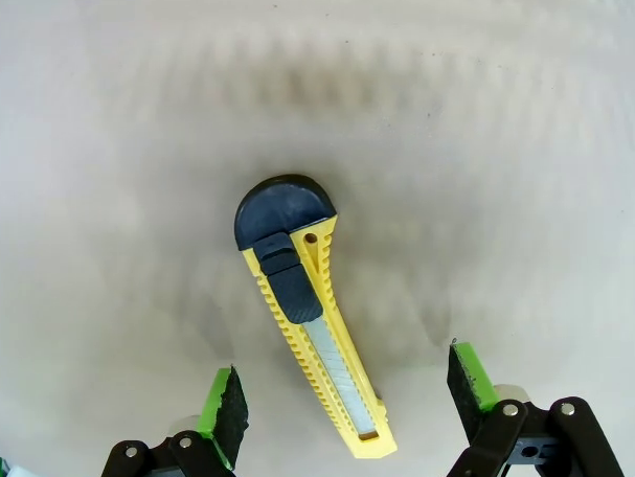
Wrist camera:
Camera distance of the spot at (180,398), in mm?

about 170 mm

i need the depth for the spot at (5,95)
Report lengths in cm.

about 12.2 cm

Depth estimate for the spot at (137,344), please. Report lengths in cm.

about 16.0 cm

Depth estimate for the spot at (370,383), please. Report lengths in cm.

about 16.2 cm

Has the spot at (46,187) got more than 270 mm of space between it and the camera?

no

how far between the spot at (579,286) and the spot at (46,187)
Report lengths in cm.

about 24.3 cm

